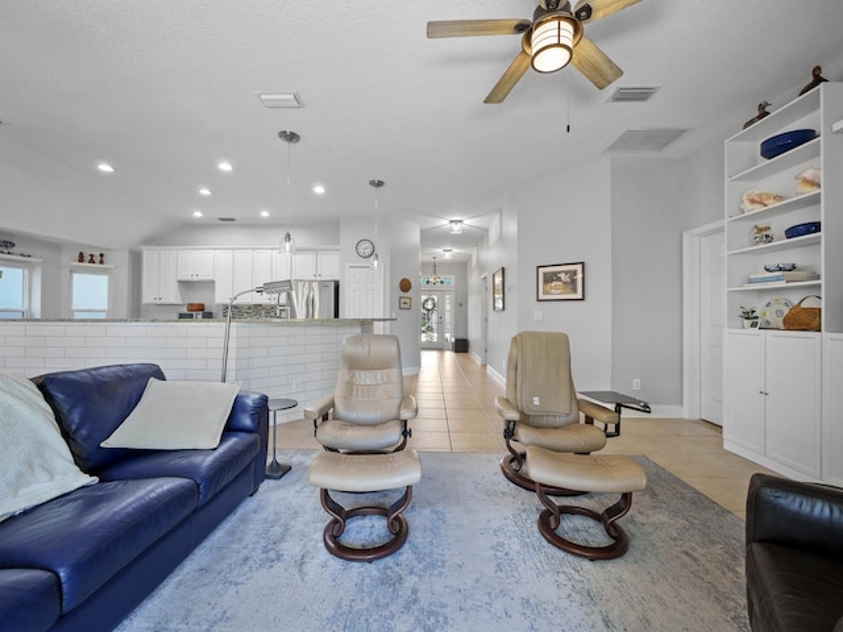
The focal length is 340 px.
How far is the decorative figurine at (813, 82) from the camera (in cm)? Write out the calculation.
Edge pixels: (798, 95), (827, 79)
Real span ≈ 23.3 cm
Apparent span = √((827 - 798)² + (95 - 79)²) = 33 px
Distance from the camera = focal length × real span / apparent span = 340 × 23.3 / 33 = 240.1 cm
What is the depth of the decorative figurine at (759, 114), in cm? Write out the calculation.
Edge pixels: (765, 100), (744, 129)
Real span ≈ 28.6 cm
Apparent span = √((765 - 744)² + (129 - 100)²) = 36 px
Distance from the camera = focal length × real span / apparent span = 340 × 28.6 / 36 = 270.1 cm
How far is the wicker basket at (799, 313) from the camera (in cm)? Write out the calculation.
Edge pixels: (782, 317), (821, 317)
Real span ≈ 28.2 cm
Apparent span = 821 - 782 = 39 px
Distance from the camera = focal length × real span / apparent span = 340 × 28.2 / 39 = 245.8 cm
